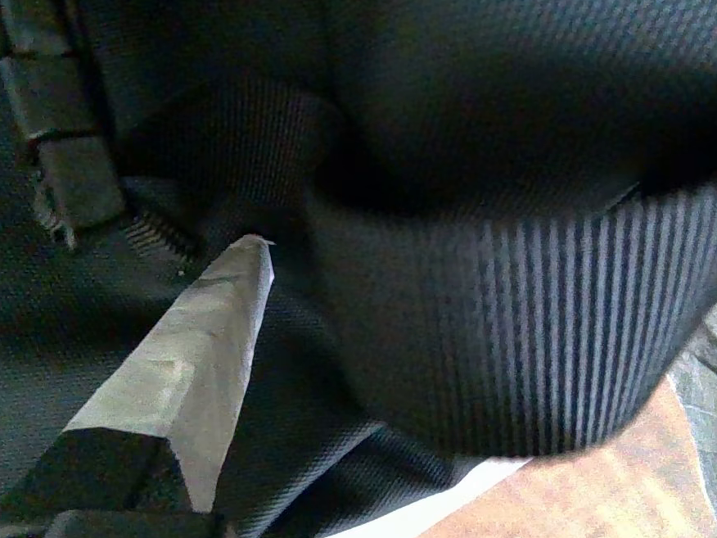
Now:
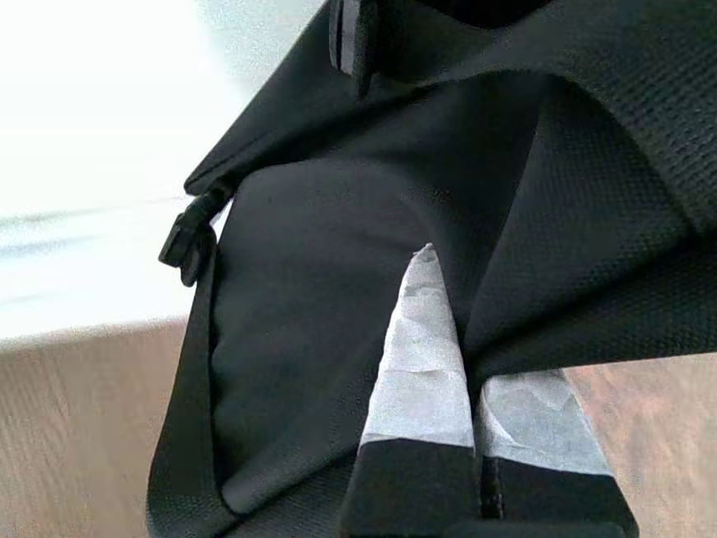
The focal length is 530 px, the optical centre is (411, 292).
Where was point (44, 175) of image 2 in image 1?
out of view
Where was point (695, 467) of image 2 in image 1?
out of view
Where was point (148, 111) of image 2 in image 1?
out of view
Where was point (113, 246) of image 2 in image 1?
out of view
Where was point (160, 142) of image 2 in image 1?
out of view
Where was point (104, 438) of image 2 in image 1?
out of view
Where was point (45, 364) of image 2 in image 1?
out of view
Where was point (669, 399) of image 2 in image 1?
out of view
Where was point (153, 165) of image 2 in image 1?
out of view
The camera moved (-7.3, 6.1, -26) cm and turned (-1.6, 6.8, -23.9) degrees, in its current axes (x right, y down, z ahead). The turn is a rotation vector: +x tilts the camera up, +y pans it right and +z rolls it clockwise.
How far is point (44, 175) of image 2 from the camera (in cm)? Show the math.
Same point in image 1: out of view, so can't triangulate
Depth ≈ 42.3 cm
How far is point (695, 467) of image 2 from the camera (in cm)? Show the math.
Same point in image 1: out of view, so can't triangulate
Depth ≈ 57.8 cm
